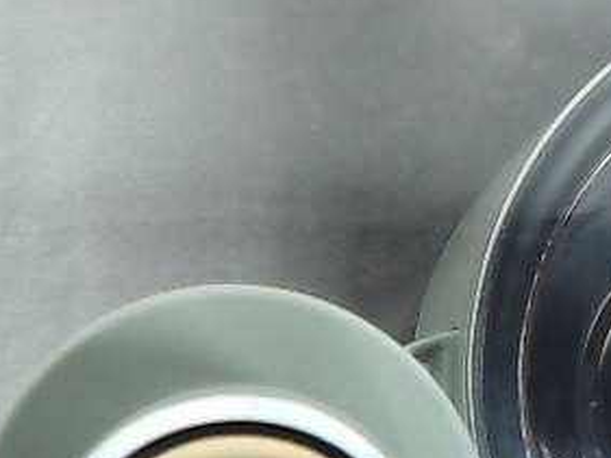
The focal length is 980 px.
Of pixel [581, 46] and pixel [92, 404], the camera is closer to pixel [92, 404].
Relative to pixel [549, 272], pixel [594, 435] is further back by 7.4cm.
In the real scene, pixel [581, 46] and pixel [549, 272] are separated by 18.1cm, point to point.
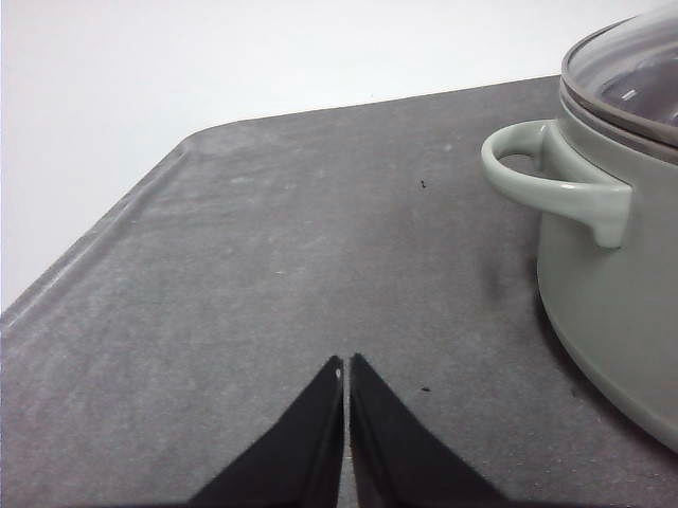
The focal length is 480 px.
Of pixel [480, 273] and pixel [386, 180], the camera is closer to pixel [480, 273].
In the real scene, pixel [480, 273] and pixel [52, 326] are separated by 32.9cm, point to point.
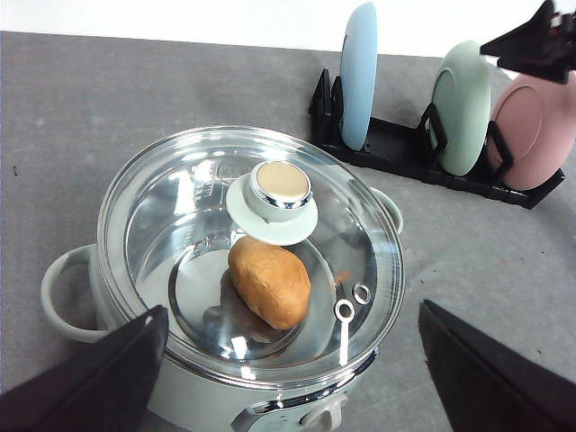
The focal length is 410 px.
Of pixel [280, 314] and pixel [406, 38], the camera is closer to pixel [280, 314].
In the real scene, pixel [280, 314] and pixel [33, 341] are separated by 21.6cm, point to point.
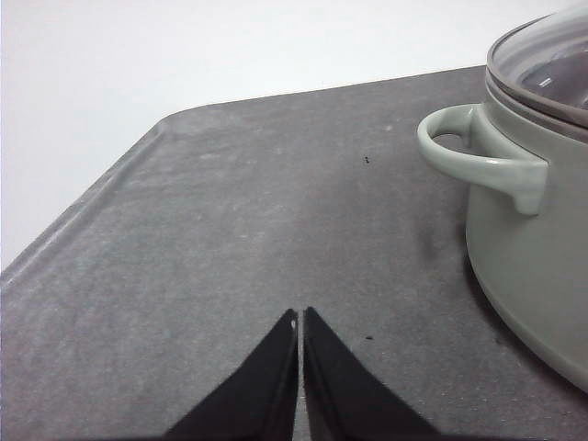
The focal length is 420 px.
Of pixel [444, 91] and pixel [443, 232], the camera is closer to pixel [443, 232].
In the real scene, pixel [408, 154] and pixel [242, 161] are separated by 20.8cm, point to point.
